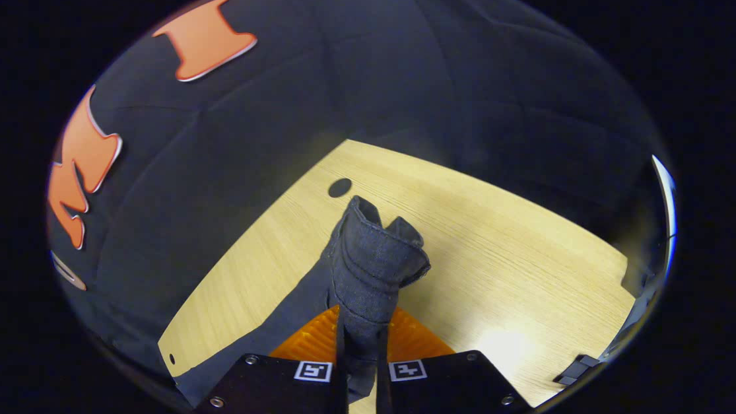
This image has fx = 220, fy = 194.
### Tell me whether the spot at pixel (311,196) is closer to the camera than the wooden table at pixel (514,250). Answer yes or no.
no

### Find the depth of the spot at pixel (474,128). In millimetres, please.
588 millimeters or so.

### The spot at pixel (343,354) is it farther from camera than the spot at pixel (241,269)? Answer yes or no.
no

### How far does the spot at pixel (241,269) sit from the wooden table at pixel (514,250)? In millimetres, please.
approx 501 millimeters

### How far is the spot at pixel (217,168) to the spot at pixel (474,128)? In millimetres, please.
My estimate is 729 millimeters.

